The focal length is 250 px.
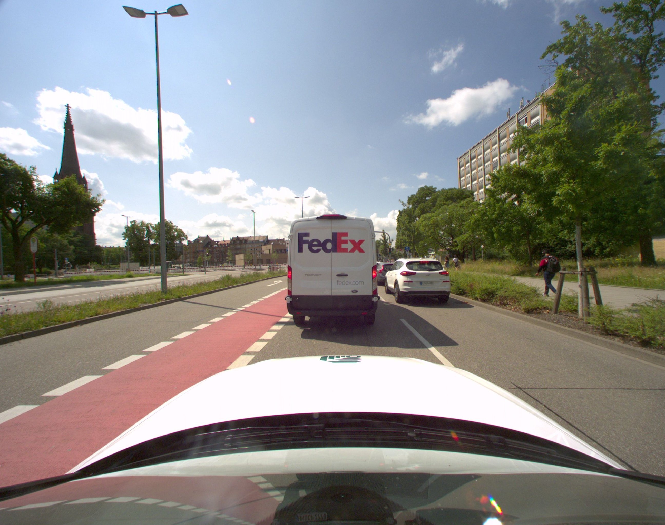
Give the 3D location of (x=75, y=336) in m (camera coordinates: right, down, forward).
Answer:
(-5.61, 1.59, 5.34)

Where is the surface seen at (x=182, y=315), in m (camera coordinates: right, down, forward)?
(-4.51, 1.57, 7.25)

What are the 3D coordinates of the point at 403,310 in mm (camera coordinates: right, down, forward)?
(2065, 1520, 7709)

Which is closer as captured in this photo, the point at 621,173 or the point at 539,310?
the point at 621,173

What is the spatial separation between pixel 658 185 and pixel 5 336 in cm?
2339

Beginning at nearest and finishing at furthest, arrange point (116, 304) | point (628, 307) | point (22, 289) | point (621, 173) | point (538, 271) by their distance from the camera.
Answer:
point (628, 307)
point (621, 173)
point (116, 304)
point (538, 271)
point (22, 289)

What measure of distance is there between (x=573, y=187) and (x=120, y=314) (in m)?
11.8

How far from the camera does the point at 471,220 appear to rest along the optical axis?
1780 cm

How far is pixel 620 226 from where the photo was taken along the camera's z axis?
1282cm

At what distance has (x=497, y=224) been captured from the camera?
55.6 feet

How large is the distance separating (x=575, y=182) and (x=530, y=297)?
140 inches

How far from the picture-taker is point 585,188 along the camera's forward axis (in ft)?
17.4

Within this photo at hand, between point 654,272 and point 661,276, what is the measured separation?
106 cm

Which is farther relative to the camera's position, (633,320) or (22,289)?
(22,289)

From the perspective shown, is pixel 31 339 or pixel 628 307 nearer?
pixel 628 307

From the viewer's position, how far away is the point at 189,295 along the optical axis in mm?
10835

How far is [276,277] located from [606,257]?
30.3m

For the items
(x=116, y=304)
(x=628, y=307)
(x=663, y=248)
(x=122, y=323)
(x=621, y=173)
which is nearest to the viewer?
(x=628, y=307)

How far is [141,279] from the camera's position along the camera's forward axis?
24.3 metres

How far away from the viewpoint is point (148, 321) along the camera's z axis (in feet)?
21.3

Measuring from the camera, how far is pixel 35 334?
532cm

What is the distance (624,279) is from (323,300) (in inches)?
525

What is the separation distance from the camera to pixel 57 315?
645 centimetres
